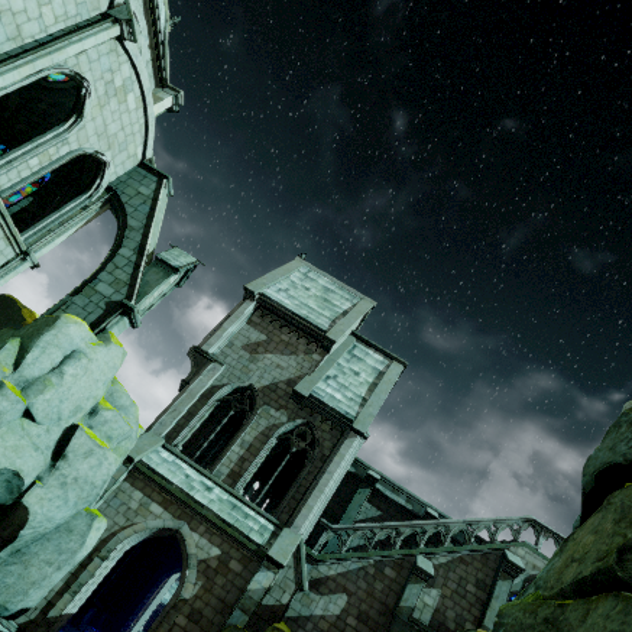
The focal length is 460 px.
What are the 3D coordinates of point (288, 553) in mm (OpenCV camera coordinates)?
(-1020, 8727, 16193)

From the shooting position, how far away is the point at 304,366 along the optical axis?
22.1 meters

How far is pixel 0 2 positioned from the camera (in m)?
13.0

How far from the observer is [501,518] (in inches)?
772

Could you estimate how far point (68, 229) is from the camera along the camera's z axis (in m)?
17.9

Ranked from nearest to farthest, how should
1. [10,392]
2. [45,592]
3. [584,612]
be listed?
[584,612] → [10,392] → [45,592]

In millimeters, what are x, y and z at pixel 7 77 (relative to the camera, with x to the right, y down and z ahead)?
(-8463, -6452, 13316)

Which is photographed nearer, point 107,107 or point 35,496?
point 35,496

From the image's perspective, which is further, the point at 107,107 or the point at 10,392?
the point at 107,107

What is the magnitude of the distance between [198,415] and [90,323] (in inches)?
252

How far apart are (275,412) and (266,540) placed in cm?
557

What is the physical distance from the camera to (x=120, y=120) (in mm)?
18396

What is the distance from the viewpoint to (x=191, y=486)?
56.8ft

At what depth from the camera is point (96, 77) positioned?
16.6 metres

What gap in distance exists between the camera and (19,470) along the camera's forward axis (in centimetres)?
1240

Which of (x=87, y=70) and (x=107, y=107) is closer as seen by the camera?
(x=87, y=70)

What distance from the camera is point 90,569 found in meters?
15.1

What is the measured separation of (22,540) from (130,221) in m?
11.5

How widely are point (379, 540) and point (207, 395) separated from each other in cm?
1048

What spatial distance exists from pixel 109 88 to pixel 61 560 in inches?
621

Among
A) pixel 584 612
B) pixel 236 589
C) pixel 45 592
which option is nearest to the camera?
pixel 584 612

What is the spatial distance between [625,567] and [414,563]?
1652 cm

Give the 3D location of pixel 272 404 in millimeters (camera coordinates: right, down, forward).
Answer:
(-1985, 4092, 20677)
